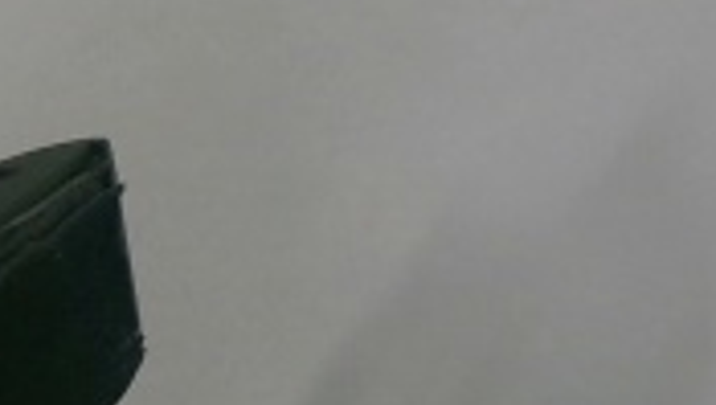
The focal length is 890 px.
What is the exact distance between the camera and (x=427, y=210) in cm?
15.8

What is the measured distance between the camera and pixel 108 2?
0.598 ft

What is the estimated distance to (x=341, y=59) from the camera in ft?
0.566

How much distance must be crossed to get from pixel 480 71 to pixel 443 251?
0.037m

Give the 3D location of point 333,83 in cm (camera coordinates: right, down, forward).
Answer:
(-0.4, -2.3, 17.0)

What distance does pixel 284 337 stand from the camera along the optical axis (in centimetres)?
15.2

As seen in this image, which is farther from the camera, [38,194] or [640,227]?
[640,227]

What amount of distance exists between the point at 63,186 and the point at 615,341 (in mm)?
94

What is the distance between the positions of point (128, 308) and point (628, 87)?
10.5 cm

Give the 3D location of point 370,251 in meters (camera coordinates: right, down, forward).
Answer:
(0.003, 0.009, 0.157)

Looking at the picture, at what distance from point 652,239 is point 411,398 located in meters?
0.051

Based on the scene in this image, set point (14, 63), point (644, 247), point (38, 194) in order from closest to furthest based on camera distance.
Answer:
point (38, 194)
point (644, 247)
point (14, 63)

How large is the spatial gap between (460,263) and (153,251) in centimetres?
5.3

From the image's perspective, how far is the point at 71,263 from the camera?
0.088 m

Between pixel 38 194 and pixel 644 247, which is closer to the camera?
pixel 38 194

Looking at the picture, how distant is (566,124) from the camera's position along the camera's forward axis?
0.533 ft

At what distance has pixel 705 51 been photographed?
0.166 metres

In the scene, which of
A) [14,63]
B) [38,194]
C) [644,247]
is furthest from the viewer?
[14,63]

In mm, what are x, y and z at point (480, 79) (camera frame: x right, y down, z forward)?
(24, -24, 168)

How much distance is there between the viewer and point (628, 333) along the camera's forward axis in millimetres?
146

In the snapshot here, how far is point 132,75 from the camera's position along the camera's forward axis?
17.5cm
